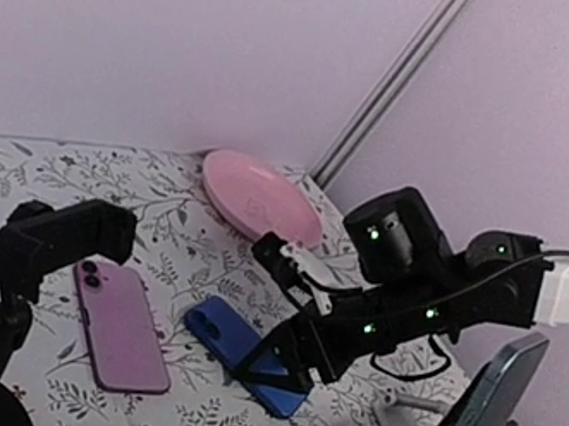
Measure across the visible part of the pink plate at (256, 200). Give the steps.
Actual size ≈ 19.6 cm
Opposite edges: (204, 158), (313, 245)
Apparent size = √((313 − 204)² + (245 − 158)²) = 139 px
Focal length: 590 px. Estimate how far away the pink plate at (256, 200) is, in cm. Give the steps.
Depth = focal length × actual size / apparent size = 590 × 19.6 / 139 = 83.2 cm
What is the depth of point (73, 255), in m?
0.27
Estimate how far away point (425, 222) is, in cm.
44.5
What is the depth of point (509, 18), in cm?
79.3
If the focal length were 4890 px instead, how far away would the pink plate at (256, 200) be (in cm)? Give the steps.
Depth = focal length × actual size / apparent size = 4890 × 19.6 / 139 = 689.5 cm
